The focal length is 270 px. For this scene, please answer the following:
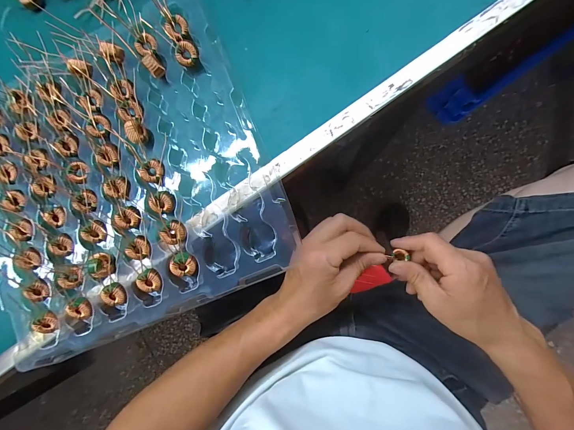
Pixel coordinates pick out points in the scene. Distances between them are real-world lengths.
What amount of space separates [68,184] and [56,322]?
134 millimetres

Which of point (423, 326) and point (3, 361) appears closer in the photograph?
point (3, 361)

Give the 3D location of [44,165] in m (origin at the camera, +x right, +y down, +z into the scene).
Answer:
(-0.245, -0.050, 0.275)

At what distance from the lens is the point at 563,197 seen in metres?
0.36

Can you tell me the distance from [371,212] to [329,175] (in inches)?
7.72

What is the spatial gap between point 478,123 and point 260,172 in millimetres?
964

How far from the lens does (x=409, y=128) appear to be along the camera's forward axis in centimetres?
91.0

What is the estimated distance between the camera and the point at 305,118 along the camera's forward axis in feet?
0.85

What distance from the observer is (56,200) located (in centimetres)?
27.1

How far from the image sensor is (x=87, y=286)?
0.26 meters

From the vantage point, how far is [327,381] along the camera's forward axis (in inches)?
10.76

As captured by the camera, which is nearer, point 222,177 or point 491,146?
point 222,177

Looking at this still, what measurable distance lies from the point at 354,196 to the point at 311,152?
727mm

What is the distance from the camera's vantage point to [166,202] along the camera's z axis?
253mm

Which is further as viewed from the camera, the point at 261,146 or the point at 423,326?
the point at 423,326

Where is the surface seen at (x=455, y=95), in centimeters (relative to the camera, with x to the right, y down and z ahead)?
(47.5, -33.8, 76.4)

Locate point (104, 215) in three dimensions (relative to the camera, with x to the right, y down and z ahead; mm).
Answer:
(-177, 0, 262)

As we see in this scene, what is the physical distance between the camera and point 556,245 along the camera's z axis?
0.34 meters

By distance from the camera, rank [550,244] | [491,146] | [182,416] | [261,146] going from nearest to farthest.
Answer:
[261,146] < [182,416] < [550,244] < [491,146]

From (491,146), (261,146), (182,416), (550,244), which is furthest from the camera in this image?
(491,146)

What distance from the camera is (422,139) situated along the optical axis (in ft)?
3.00

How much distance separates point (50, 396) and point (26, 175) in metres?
1.22

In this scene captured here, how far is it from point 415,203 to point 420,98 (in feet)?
1.12
